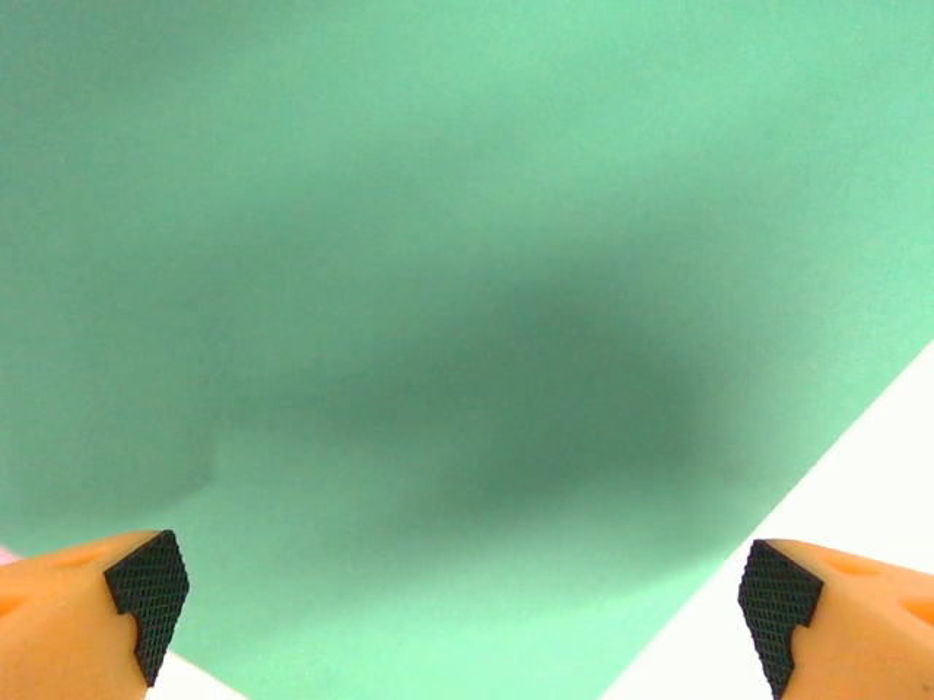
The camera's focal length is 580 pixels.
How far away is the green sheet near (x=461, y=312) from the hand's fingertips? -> Something like 44 millimetres.
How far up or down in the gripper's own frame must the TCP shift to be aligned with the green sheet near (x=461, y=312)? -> You'd move 32 millimetres up.
